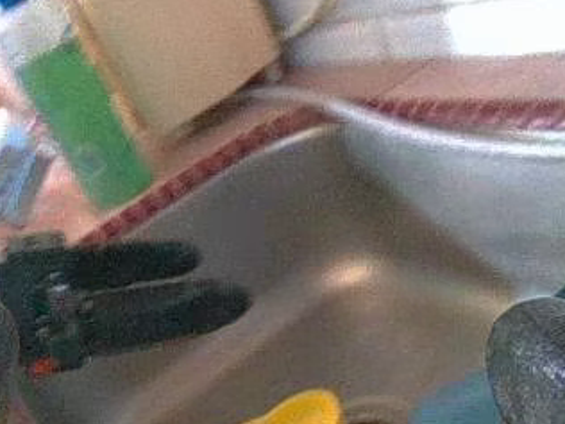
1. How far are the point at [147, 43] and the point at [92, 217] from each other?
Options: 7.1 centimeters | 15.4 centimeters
15.4 centimeters
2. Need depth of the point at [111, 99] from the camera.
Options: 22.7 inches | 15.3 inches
22.7 inches
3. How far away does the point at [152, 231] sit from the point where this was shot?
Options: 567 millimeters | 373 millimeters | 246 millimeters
567 millimeters
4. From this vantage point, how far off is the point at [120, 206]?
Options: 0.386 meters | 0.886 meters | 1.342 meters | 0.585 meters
0.585 meters
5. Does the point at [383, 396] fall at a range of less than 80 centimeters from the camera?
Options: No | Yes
Yes
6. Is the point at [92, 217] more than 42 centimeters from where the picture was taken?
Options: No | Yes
Yes
